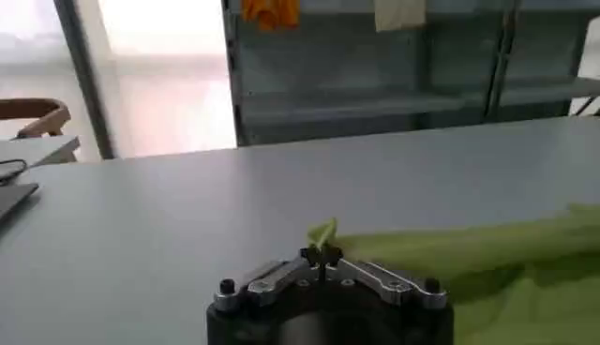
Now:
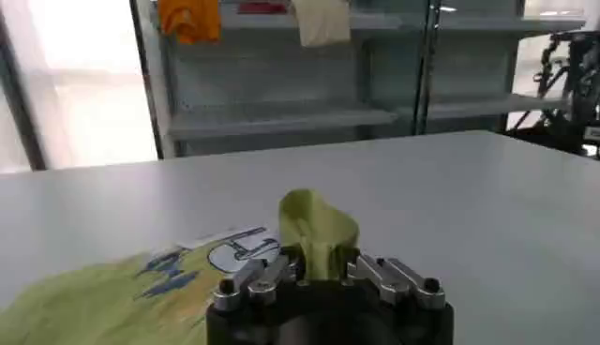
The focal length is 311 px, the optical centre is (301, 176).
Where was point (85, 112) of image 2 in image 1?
[149, 98]
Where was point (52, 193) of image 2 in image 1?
[208, 172]
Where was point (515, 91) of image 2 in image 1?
[581, 75]
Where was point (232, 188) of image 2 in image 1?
[377, 170]
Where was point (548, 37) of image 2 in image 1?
out of view
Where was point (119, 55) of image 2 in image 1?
[183, 42]
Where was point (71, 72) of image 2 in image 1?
[138, 60]
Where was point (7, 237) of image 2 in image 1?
[205, 211]
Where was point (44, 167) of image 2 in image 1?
[112, 153]
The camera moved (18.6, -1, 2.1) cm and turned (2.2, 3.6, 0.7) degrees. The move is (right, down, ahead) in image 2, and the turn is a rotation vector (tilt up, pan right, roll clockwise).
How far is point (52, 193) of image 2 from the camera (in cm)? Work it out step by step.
Match in image 1: (208, 172)
Lens distortion: small
Corrected for the turn = (208, 172) rotated by (-2.2, -3.6, -0.7) degrees = (186, 185)
Parallax in x = 186 - 52 = 134 px
Pixels from centre = 186 - 301 = -115 px
Depth = (focal length · move right - pixels from centre · move ahead) / parallax = (311 · 18.6 - (-115) · 2.1) / 134 = (5784.6 - (-241.5)) / 134 = 6026.1 / 134 = 45.0 cm
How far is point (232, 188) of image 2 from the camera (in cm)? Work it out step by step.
Match in image 1: (377, 170)
Lens distortion: small
Corrected for the turn = (377, 170) rotated by (-2.2, -3.6, -0.7) degrees = (357, 181)
Parallax in x = 357 - 232 = 125 px
Pixels from centre = 357 - 301 = 56 px
Depth = (focal length · move right - pixels from centre · move ahead) / parallax = (311 · 18.6 - 56 · 2.1) / 125 = (5784.6 - 117.6) / 125 = 5667 / 125 = 45.3 cm
